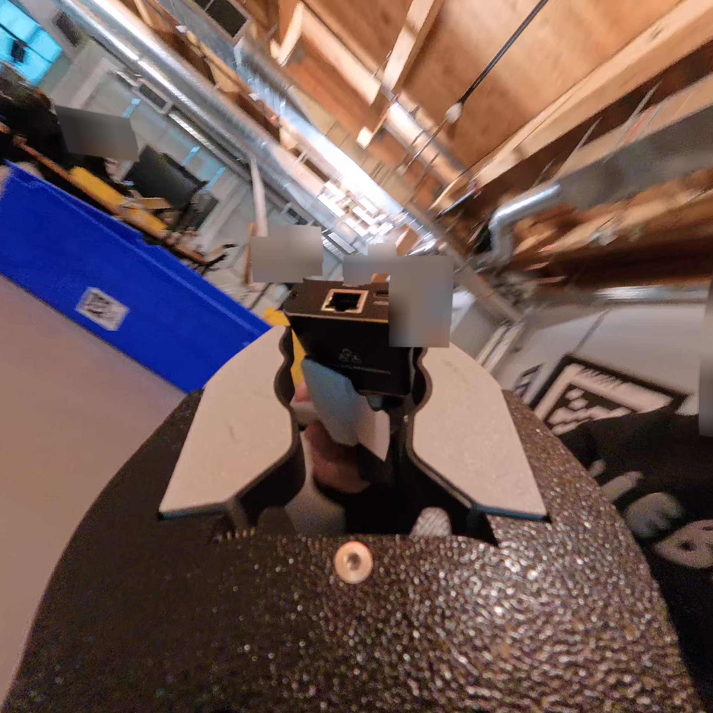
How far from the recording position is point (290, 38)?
3.208m

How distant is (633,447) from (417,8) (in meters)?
3.039

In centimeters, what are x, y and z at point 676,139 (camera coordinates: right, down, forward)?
(160.7, -109.3, 152.3)

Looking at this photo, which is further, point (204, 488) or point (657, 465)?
point (657, 465)

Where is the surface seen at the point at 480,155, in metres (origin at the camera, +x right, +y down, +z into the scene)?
(1.357, -2.197, 3.306)

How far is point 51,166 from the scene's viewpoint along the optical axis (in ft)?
7.530

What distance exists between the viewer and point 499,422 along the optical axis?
80mm

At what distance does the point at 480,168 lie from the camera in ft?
10.329

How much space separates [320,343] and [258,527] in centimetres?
8.7

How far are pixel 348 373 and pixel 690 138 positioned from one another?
238.3cm

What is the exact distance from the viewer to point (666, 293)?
8.640 ft

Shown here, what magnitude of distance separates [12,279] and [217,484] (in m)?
0.421

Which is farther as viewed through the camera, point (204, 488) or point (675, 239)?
point (675, 239)

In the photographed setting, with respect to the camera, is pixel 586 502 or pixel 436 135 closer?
pixel 586 502

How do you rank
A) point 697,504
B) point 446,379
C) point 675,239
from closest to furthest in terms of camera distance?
point 446,379 < point 697,504 < point 675,239

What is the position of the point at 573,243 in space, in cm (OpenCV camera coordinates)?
(198.2, -103.3, 276.9)

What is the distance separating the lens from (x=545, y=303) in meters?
3.960

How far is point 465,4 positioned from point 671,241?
242.8cm

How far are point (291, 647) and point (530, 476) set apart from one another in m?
0.055

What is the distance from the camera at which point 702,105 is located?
1370mm

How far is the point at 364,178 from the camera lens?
3518mm

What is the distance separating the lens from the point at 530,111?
259.2cm

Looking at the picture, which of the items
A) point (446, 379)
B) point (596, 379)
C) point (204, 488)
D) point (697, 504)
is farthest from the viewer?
point (596, 379)
